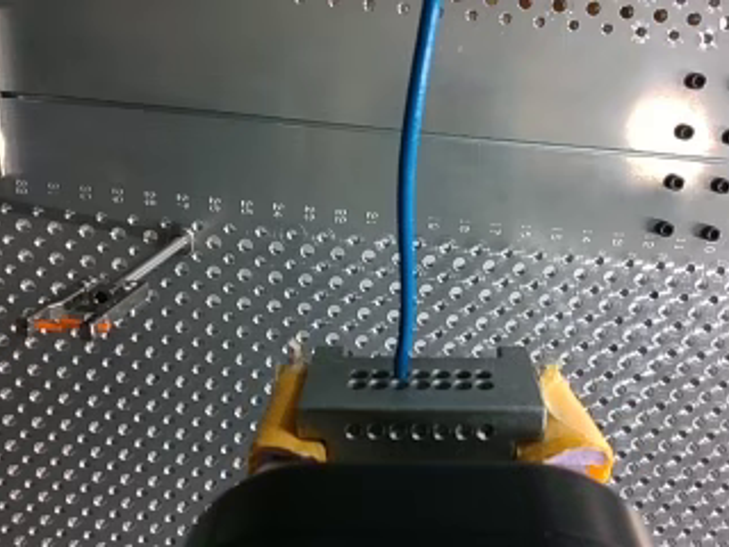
(1) How much distance separates the camera from the spot at column 345, row 322? Answer in a sentence.
Solution: The depth of the spot at column 345, row 322 is 18.1 inches.
(2) Say the depth of the spot at column 506, row 133. Answer in a sentence.
Solution: The spot at column 506, row 133 sits 16.6 inches from the camera.
(3) Work out how far the spot at column 112, row 356 is from the camera's viewpoint. Answer in a sentence.
Solution: In camera coordinates, the spot at column 112, row 356 has a depth of 18.7 inches.
(4) Which of these two is further from the camera: the spot at column 705, row 105, the spot at column 121, row 466? Answer in a sentence.
Solution: Measured from the camera, the farther of the spot at column 705, row 105 and the spot at column 121, row 466 is the spot at column 121, row 466.
(5) Please report the distance between the lens and the spot at column 235, row 349. Answer in a sentence.
Solution: The camera depth at the spot at column 235, row 349 is 18.5 inches.
(6) How far does the camera sit from the spot at column 490, row 292? Answer in a sentence.
Solution: The z-distance from the camera to the spot at column 490, row 292 is 17.8 inches.
(7) What's the 3D distance the spot at column 235, row 349 to the spot at column 705, row 105? Answer in a sentence.
Solution: The direct distance between the spot at column 235, row 349 and the spot at column 705, row 105 works out to 13.3 inches.
